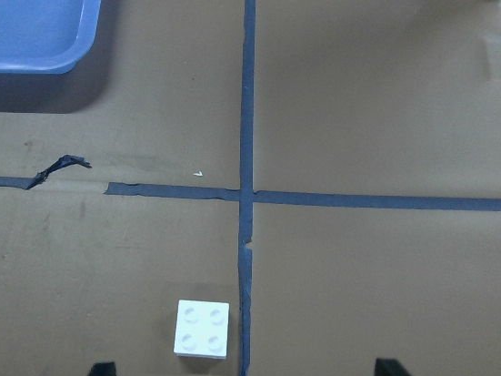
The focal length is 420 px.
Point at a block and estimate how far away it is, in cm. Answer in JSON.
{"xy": [203, 320], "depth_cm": 25.6}
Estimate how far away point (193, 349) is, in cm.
25.0
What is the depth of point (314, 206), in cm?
31.0
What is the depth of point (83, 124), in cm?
33.6
